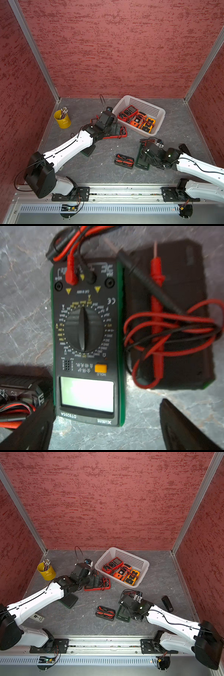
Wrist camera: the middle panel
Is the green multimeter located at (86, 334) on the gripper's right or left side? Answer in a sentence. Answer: Aligning the TCP with the green multimeter located at (86, 334) requires a shift to the left.
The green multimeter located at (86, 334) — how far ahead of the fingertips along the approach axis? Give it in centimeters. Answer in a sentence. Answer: Moving straight along its axis, the tool tip reaches the level of the green multimeter located at (86, 334) after 5.6 centimeters.
